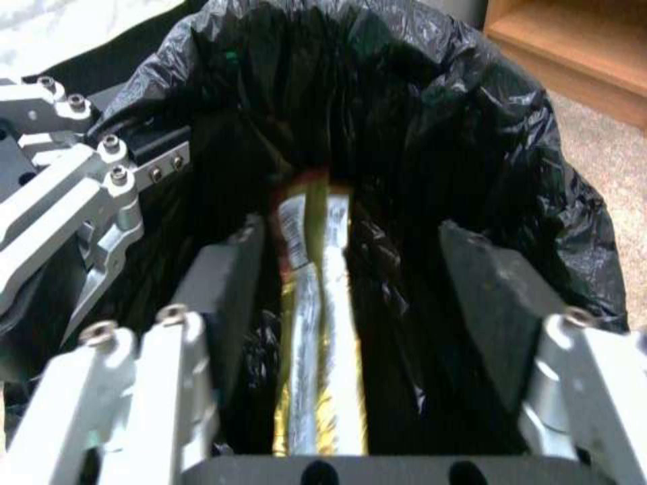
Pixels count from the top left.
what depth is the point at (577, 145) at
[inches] 26.4in.
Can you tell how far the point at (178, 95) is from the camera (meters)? 0.146m.
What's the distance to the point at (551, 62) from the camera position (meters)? 0.763m.
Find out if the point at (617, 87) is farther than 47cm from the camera Yes.
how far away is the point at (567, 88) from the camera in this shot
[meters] 0.755m.
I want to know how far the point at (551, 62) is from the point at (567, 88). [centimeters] 5.7cm.
